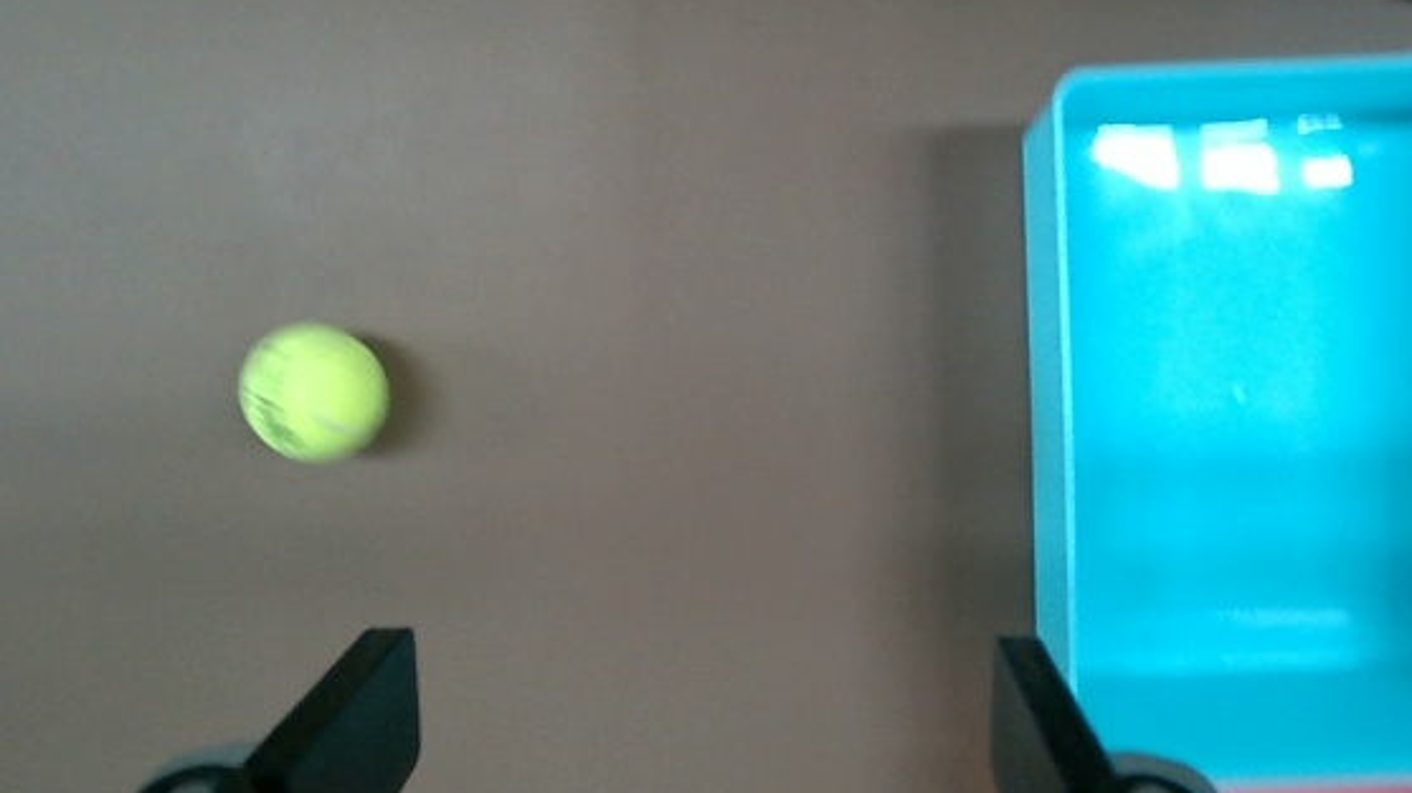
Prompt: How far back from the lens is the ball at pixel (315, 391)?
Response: 46.7cm

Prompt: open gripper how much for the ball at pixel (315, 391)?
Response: 7.3cm

